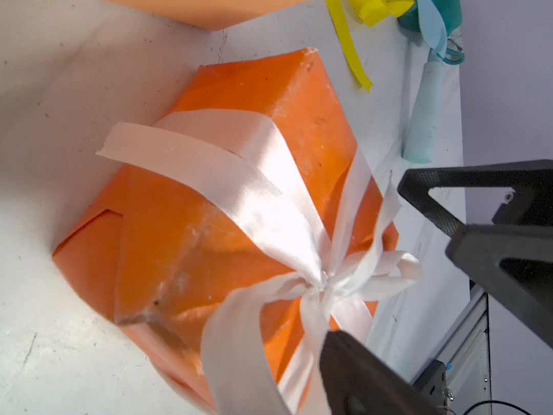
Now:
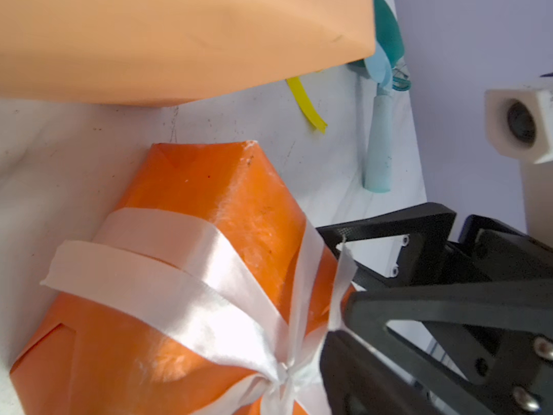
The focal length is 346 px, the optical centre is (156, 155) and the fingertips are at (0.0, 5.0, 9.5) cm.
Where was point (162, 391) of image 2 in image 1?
[212, 259]
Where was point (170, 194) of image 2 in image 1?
[223, 96]
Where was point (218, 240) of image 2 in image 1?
[274, 134]
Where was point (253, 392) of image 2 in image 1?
[294, 290]
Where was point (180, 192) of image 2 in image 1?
[235, 94]
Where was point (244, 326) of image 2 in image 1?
[295, 220]
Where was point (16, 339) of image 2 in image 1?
[60, 226]
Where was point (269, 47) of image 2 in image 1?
out of view
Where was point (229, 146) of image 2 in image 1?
[287, 55]
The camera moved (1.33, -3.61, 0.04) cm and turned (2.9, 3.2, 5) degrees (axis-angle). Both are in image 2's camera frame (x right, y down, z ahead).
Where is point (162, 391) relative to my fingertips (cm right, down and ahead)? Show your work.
Match in image 1: (212, 259)
Lens distortion: small
With the camera's turn undone = (212, 259) rotated by (-2.9, -3.2, -5) degrees = (203, 273)
Shift in y = 273 − 391 = -118 px
Pixels from centre = 273 − 155 = 118 px
Depth = (focal length × move down − pixels from centre × move ahead) / shift = (346 × (-3.61) − 118 × 0.04) / (-118) = (-1249.06 − 4.72) / (-118) = -1253.78 / (-118) = 10.6 cm
Right of the camera ≈ 0.2 cm
Down from the camera ≈ 6.8 cm
From the fingertips = (right, down, depth) − fingertips = (0.2, 6.8, 10.6) − (0.0, 5.0, 9.5) = (0.2, 1.8, 1.1) cm
If I closed now, would that point be between the fingertips? no
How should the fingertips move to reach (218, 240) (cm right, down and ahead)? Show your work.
Match in image 1: (274, 134)
Lens distortion: small
With the camera's turn undone = (274, 134) rotated by (-2.9, -3.2, -5) degrees = (251, 143)
Shift in y = 143 − 240 = -97 px
Pixels from centre = 143 − 155 = -12 px
Depth = (focal length × move down − pixels from centre × move ahead) / shift = (346 × (-3.61) − (-12) × 0.04) / (-97) = (-1249.06 − (-0.48)) / (-97) = -1248.58 / (-97) = 12.9 cm
Right of the camera ≈ 2.3 cm
Down from the camera ≈ 3.0 cm
From the fingertips = (right, down, depth) − fingertips = (2.3, 3.0, 12.9) − (0.0, 5.0, 9.5) = (2.3, -2.0, 3.4) cm
If I closed now, would that point be between the fingertips? no
